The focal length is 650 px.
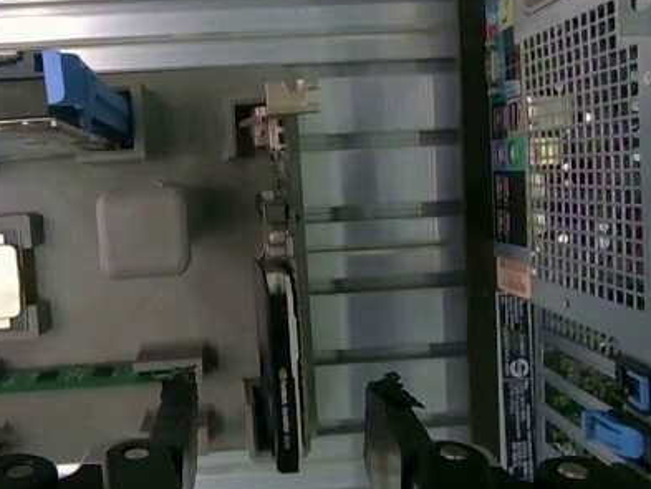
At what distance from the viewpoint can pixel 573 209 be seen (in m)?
0.279

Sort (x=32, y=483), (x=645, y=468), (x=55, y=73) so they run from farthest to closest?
(x=645, y=468)
(x=55, y=73)
(x=32, y=483)

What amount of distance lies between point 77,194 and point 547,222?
9.19 inches

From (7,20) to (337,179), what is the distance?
0.656 ft

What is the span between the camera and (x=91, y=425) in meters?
0.346

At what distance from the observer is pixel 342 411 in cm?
37.6

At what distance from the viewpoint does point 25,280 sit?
0.325 meters

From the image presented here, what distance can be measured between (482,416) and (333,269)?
0.113 metres

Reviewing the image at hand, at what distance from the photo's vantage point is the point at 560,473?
11.0 centimetres

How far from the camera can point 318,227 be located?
0.364m

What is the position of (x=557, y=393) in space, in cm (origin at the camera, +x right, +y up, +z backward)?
(11.6, -7.4, -34.8)

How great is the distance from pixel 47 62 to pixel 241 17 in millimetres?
181

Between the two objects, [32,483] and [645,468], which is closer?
[32,483]

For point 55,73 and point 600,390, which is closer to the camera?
point 55,73

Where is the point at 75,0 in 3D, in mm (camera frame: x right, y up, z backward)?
(-135, 132, -333)

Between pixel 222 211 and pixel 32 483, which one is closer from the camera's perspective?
pixel 32 483

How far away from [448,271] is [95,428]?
0.694ft

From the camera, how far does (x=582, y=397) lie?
0.309m

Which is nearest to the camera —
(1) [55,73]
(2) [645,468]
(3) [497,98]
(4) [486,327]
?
(1) [55,73]

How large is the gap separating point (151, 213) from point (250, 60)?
17.0cm

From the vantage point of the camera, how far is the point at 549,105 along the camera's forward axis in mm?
292

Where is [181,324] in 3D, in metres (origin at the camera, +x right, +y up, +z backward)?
(-0.079, -0.043, -0.352)

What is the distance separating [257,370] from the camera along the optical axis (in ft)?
1.184
